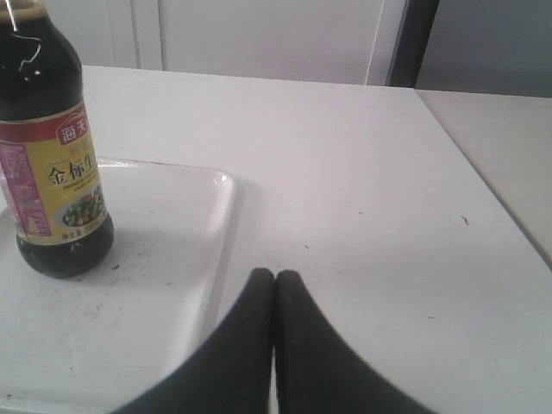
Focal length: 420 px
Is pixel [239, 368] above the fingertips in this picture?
No.
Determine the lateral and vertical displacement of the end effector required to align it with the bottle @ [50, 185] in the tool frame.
Shift 14.2 cm to the left and 2.2 cm down.
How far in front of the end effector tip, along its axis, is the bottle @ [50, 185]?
The bottle @ [50, 185] is 15.9 cm ahead.
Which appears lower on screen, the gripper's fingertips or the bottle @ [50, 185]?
In the photo, the gripper's fingertips appear lower than the bottle @ [50, 185].
